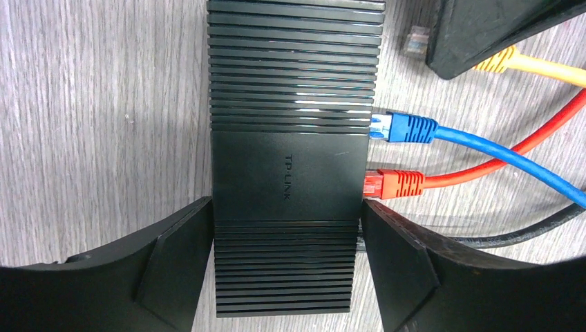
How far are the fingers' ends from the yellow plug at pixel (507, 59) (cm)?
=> 11.6cm.
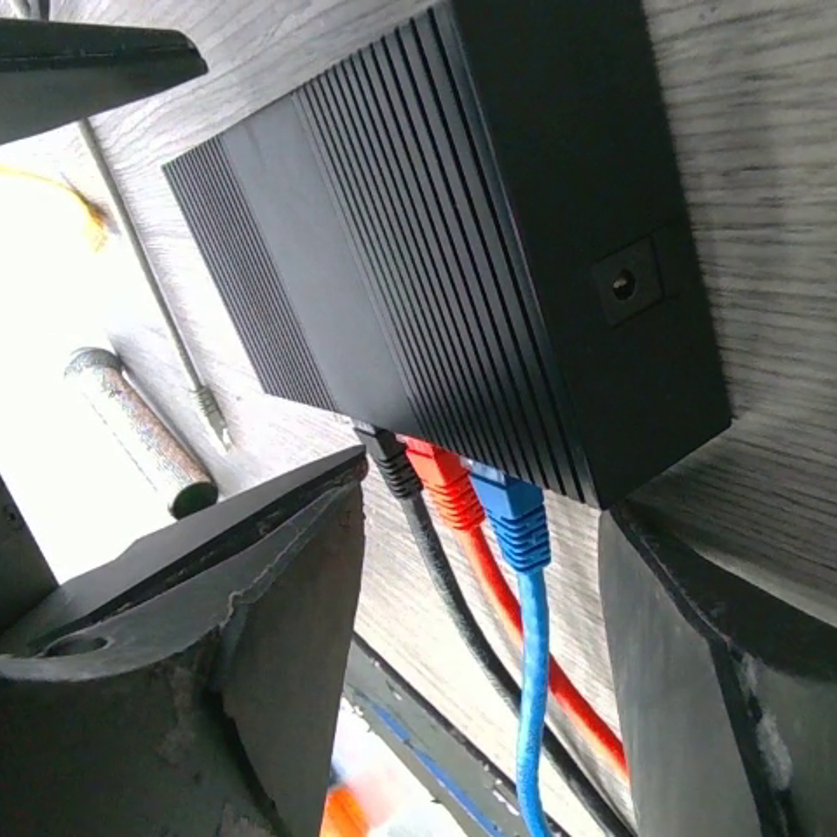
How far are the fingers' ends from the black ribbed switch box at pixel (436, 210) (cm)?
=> 6.7cm.
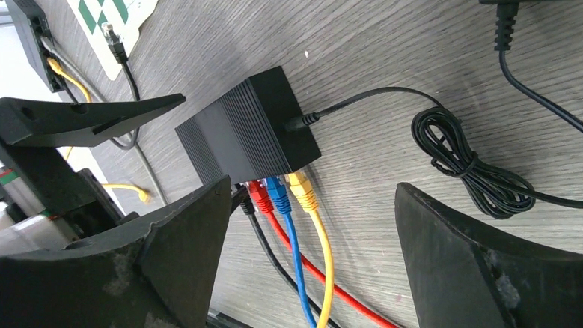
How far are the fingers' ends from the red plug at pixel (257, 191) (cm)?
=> 12.4cm.
